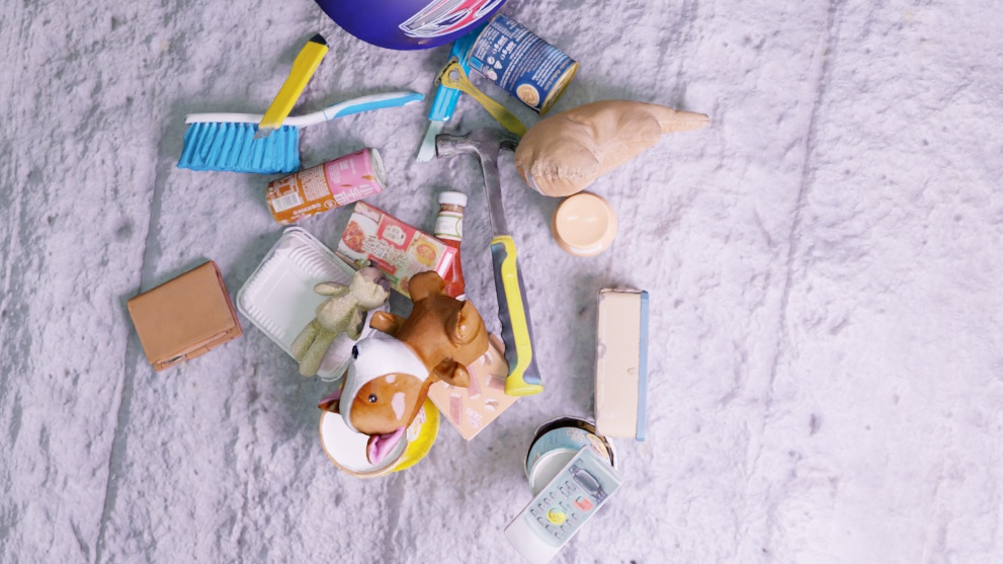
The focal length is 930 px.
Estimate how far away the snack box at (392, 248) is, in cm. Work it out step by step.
Opposite edges: (336, 248), (458, 248)
Actual size parallel to the image plane ≈ 14.7 cm
Size in the image = 458 - 336 = 122 px
Depth = focal length * actual size / size in the image = 930 * 14.7 / 122 = 112.1 cm
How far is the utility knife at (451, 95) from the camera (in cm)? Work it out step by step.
Opposite edges: (468, 33), (421, 162)
Actual size parallel to the image plane ≈ 16.9 cm
Size in the image = sqrt((468 - 421)^2 + (162 - 33)^2) = 137 px
Depth = focal length * actual size / size in the image = 930 * 16.9 / 137 = 114.7 cm
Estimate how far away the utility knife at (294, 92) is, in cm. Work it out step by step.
Opposite edges: (320, 34), (256, 138)
Actual size parallel to the image plane ≈ 15.1 cm
Size in the image = sqrt((320 - 256)^2 + (138 - 34)^2) = 122 px
Depth = focal length * actual size / size in the image = 930 * 15.1 / 122 = 115.1 cm
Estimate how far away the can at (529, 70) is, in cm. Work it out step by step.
Opposite edges: (479, 33), (563, 91)
Actual size parallel to the image plane ≈ 12.0 cm
Size in the image = sqrt((563 - 479)^2 + (91 - 33)^2) = 102 px
Depth = focal length * actual size / size in the image = 930 * 12.0 / 102 = 109.4 cm
